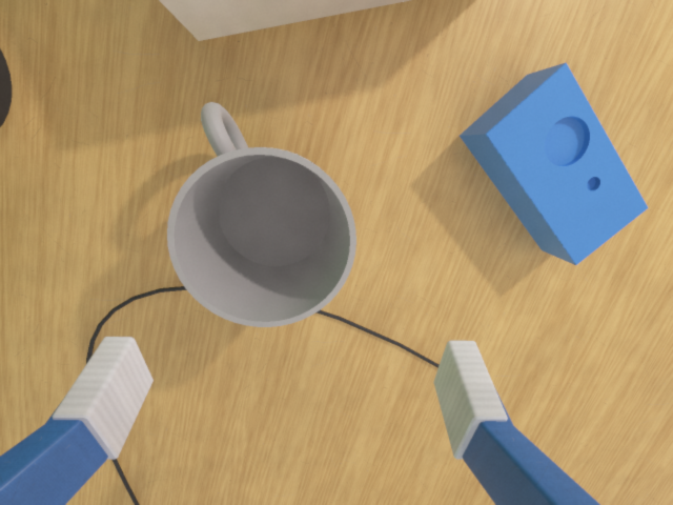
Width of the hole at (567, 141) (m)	0.030
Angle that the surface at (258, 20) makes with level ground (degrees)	90
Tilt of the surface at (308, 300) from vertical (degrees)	1
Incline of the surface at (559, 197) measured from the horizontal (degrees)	0
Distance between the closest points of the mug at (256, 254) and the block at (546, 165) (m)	0.098
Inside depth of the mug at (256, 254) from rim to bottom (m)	0.080
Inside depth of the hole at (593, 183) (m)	0.004
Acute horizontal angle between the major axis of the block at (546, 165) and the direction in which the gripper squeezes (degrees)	46
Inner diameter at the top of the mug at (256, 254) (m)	0.087
